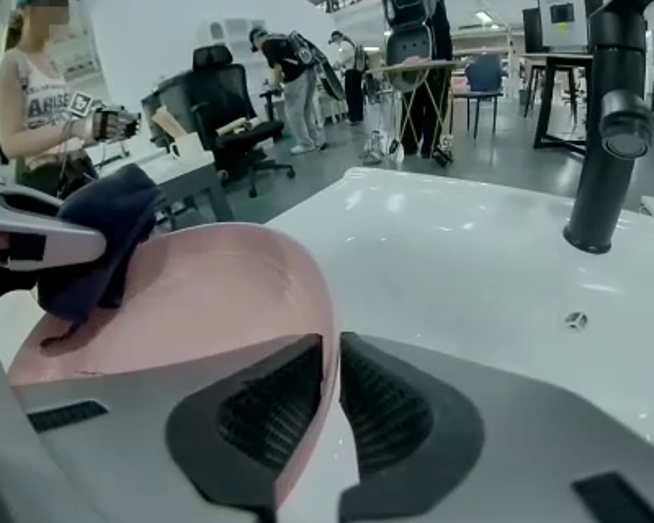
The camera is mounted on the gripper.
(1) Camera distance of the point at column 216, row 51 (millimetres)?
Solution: About 1416 millimetres.
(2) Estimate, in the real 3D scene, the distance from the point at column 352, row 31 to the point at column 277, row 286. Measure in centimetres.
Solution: Around 579.3 centimetres.
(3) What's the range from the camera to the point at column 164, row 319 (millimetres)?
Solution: The camera is 185 millimetres from the point at column 164, row 319.
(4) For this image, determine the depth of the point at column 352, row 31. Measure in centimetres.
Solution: I'd estimate 365.6 centimetres.
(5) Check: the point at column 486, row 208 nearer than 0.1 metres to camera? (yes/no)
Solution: no
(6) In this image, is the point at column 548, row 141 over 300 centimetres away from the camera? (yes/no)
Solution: no
